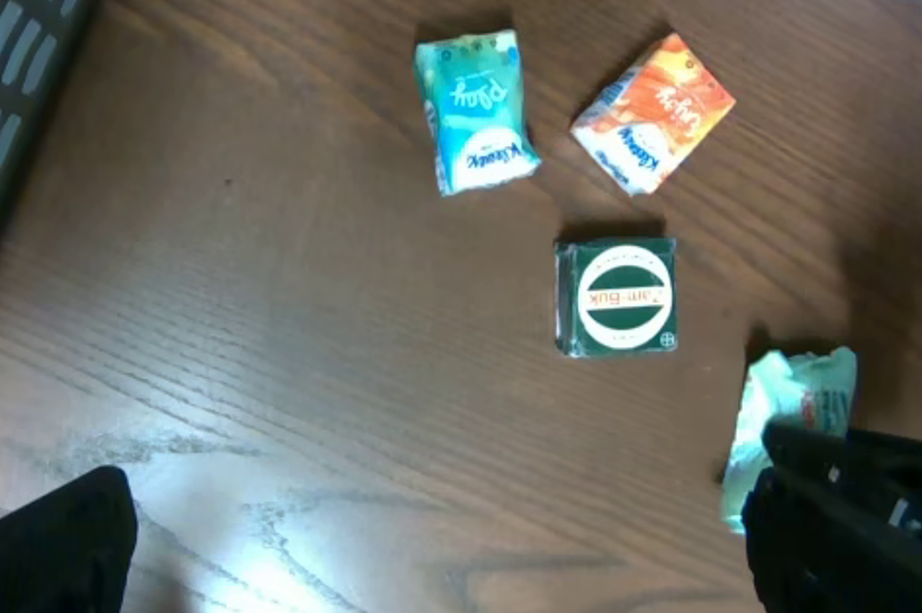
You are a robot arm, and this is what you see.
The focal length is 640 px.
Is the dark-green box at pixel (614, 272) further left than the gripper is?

No

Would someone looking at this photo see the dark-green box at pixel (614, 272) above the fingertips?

Yes

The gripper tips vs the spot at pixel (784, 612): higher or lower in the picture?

Higher

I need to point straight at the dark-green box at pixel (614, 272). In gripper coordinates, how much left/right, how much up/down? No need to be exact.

Right 0.10m, down 0.07m

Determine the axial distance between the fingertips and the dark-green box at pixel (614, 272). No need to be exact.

0.24m

